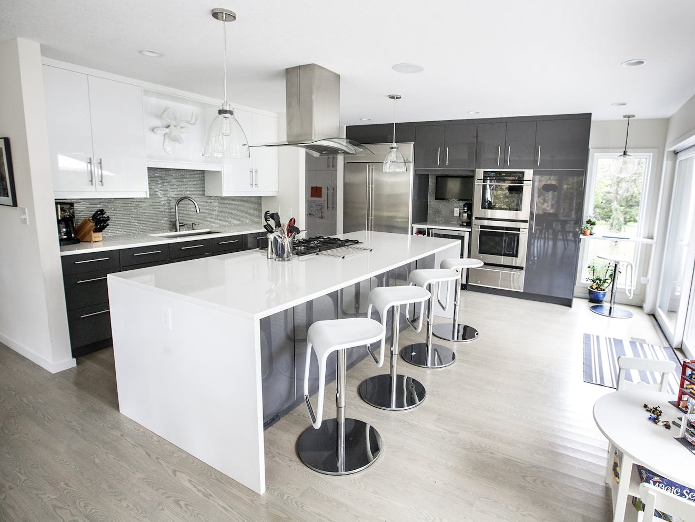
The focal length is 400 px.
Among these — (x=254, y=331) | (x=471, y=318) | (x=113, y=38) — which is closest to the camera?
(x=254, y=331)

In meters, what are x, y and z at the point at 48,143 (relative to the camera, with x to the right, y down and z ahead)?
(-2.18, -0.85, 2.91)

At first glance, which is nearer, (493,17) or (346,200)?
(493,17)

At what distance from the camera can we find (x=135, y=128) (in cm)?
376

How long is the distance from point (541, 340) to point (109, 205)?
4.45m

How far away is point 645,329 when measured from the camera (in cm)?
447

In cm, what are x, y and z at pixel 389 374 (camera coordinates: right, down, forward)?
(33, 89, 316)

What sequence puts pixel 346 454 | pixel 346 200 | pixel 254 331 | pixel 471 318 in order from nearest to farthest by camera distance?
pixel 254 331 → pixel 346 454 → pixel 471 318 → pixel 346 200

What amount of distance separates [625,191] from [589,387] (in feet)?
11.2

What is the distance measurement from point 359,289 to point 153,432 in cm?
169

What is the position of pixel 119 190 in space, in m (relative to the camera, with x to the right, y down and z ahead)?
(-2.09, -0.64, 3.69)

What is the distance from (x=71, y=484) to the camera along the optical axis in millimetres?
1936

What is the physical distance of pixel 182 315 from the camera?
203 cm

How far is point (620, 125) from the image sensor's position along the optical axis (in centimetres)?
519

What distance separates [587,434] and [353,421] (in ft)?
4.68

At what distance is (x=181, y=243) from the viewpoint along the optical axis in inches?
156

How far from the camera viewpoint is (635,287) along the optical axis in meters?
5.36

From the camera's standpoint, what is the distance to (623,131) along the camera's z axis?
5.17 m

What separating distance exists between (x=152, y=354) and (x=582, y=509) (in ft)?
7.50

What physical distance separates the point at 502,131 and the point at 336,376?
442 centimetres

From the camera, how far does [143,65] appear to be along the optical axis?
3228mm

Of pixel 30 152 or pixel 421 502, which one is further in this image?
pixel 30 152

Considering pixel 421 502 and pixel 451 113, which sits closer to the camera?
pixel 421 502
